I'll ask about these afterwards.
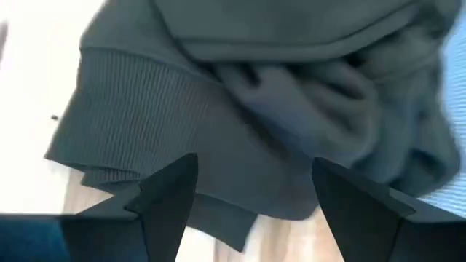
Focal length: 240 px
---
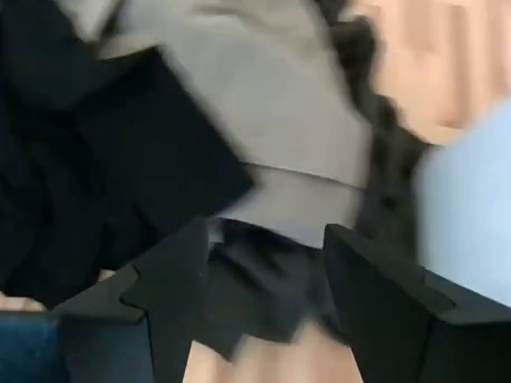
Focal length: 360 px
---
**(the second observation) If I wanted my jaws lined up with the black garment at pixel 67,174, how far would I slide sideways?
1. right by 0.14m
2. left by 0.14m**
2.

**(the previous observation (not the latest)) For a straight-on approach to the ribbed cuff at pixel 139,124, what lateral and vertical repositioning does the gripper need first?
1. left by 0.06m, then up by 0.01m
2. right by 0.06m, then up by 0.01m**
1.

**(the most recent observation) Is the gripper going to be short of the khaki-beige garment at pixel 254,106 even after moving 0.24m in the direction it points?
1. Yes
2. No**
2.

